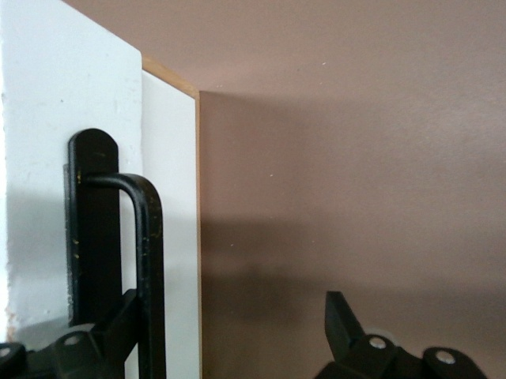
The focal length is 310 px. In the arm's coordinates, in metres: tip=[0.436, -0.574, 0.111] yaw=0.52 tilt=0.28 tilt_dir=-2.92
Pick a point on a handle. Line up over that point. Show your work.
Handle: pixel (149, 237)
Spot straight below the gripper: (280, 258)
Error right in the picture: about -0.027 m
Error up in the picture: about 0.043 m
Picture right, in the arm's axes = (cos(yaw), sin(yaw)) = (cos(0.52), sin(0.52)) = (0.868, 0.497)
Picture up, in the arm's axes = (-sin(yaw), cos(yaw)) = (-0.497, 0.868)
Move = error right * picture right + error up * picture up = -0.027 * (0.868, 0.497) + 0.043 * (-0.497, 0.868) = (-0.045, 0.024) m
New position = tip + move = (0.436, -0.574) + (-0.045, 0.024) = (0.391, -0.550) m
Length of the move = sqrt((-0.045)^2 + 0.024^2) = 0.051 m
Lined up before moving (within 0.02 m)? 0.051 >= 0.02, so no
